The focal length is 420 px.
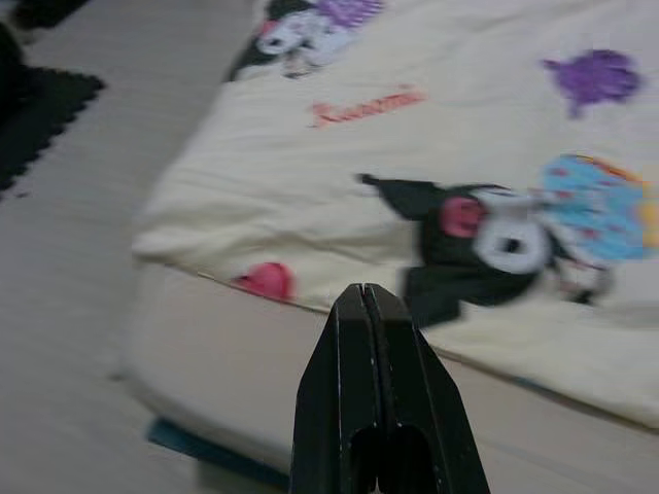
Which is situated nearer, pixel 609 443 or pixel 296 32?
pixel 609 443

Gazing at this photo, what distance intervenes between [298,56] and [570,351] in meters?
0.462

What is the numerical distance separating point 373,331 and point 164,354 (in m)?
0.381

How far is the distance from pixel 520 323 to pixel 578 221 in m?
0.113

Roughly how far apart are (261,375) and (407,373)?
339 mm

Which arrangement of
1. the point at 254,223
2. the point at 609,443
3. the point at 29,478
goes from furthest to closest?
the point at 29,478
the point at 254,223
the point at 609,443

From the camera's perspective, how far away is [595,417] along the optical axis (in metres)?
0.340

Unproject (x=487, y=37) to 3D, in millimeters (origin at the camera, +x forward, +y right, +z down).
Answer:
(539, 205, -275)

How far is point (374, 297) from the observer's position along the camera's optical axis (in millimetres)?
95

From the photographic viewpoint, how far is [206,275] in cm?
44.3

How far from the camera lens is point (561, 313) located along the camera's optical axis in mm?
362

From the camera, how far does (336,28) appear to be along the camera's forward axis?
569 mm

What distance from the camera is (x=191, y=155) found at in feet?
1.608

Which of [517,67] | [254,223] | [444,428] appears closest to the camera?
[444,428]

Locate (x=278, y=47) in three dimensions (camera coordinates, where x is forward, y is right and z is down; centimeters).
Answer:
(57.2, -6.6, -27.6)

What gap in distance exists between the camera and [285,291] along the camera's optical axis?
0.415m

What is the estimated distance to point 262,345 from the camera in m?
0.404

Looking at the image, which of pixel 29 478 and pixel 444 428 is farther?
pixel 29 478

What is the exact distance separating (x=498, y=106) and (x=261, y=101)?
28.1 centimetres

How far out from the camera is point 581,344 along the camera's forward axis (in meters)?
0.348

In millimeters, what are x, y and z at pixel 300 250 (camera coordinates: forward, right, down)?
(414, -26, -1)

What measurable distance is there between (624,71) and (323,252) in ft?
1.363

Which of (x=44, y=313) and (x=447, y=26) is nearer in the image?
(x=447, y=26)
